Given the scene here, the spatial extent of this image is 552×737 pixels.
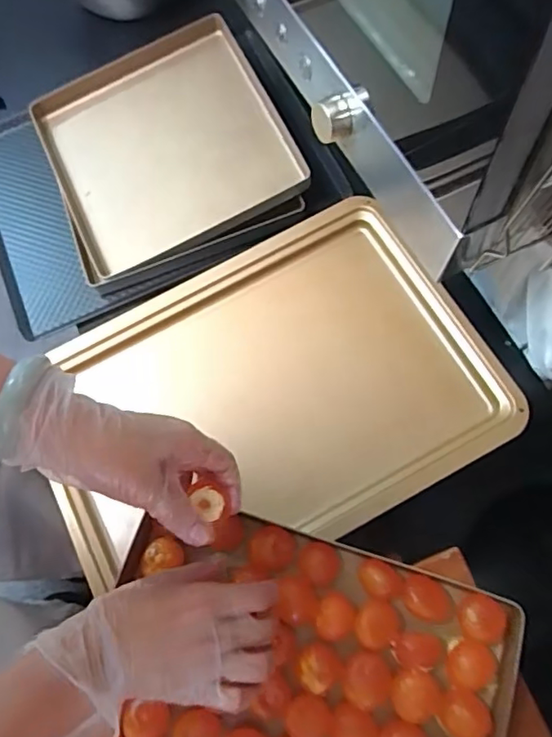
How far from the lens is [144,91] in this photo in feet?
2.53

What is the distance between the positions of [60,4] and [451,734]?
3.510ft

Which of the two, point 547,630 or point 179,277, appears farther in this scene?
point 547,630

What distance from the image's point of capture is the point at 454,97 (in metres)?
0.80

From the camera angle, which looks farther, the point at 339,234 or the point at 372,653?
the point at 339,234

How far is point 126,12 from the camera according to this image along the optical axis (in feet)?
2.83

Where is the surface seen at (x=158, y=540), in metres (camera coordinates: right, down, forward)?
(-0.090, 0.131, 0.431)

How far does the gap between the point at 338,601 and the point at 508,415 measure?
295mm

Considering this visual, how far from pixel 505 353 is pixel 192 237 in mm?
395

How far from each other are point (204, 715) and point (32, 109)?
744 mm

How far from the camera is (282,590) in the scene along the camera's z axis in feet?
1.34

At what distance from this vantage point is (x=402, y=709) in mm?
383

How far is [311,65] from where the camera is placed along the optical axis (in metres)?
0.55

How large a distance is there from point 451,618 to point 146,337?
438mm

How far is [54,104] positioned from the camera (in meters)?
0.77

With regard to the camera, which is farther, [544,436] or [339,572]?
[544,436]

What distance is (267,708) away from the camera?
1.271ft

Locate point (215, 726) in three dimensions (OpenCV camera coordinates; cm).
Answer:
(-4.1, 24.7, 39.1)

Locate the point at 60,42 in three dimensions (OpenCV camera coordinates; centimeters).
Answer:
(-34.4, -52.2, 90.7)

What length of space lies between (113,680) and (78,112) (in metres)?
0.71

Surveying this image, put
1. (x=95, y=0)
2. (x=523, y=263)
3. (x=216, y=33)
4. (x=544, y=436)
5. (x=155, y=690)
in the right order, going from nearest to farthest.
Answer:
(x=155, y=690), (x=523, y=263), (x=216, y=33), (x=95, y=0), (x=544, y=436)

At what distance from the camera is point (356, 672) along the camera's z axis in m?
0.39

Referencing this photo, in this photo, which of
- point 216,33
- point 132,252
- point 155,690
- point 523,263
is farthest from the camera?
point 216,33
